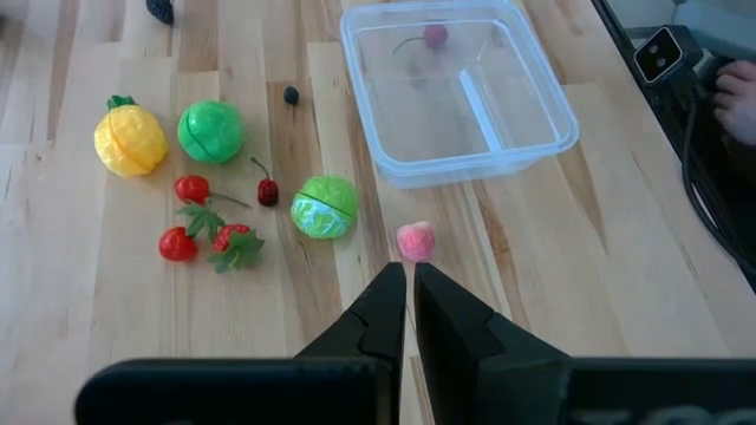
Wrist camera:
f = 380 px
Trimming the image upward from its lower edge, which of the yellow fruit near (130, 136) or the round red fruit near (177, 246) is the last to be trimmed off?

the yellow fruit

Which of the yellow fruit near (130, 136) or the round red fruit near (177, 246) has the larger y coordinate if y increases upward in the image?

the yellow fruit

